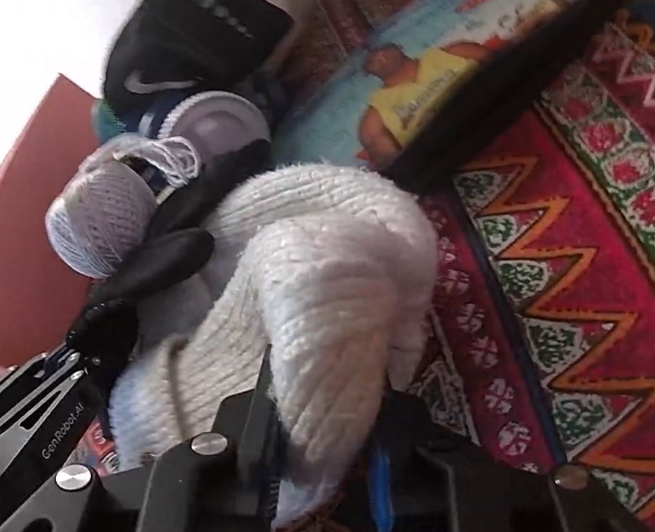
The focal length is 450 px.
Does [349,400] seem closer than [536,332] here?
Yes

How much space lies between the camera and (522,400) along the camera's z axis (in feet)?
0.42

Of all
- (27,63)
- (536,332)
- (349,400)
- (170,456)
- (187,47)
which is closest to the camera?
(170,456)

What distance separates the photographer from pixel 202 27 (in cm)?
23.7

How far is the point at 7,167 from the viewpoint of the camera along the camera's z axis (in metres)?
0.34

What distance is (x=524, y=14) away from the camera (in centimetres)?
16.5

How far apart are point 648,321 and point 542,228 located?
0.05 meters

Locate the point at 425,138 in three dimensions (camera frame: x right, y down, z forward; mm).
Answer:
(40, -52, 175)

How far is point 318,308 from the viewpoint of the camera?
0.332 ft

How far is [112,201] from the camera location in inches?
7.51

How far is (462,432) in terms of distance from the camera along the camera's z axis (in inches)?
5.40

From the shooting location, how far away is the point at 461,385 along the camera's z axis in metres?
0.14

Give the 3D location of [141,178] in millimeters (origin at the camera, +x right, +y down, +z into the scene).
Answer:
(-92, -42, 204)

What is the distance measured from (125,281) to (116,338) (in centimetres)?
2.7

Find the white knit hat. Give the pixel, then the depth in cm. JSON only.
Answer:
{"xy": [323, 283], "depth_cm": 10.3}

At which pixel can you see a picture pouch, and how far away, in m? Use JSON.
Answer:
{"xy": [468, 57], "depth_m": 0.173}

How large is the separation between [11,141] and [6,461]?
98.8 cm

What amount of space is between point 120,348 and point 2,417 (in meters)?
0.06

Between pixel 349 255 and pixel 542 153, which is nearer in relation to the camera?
pixel 349 255
